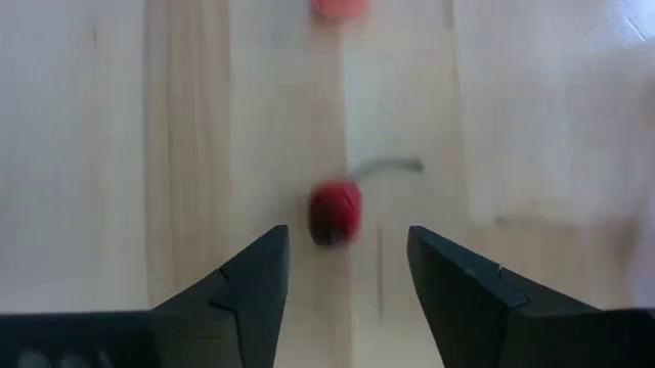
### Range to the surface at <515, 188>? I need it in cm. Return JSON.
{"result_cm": 12.7}

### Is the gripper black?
Yes, it's black.

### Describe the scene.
A blurry view looks down at a pale wooden surface with a small, dark red, round object that has a thin greenish stem. Another red object is partly visible at the top edge. Two black gripper fingers reach in from the bottom.

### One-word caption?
Gripping

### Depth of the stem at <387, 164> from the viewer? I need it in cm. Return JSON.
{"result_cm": 12.6}

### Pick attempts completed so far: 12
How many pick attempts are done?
12 pick attempts have been completed.

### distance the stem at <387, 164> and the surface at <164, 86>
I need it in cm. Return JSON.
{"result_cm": 9.0}

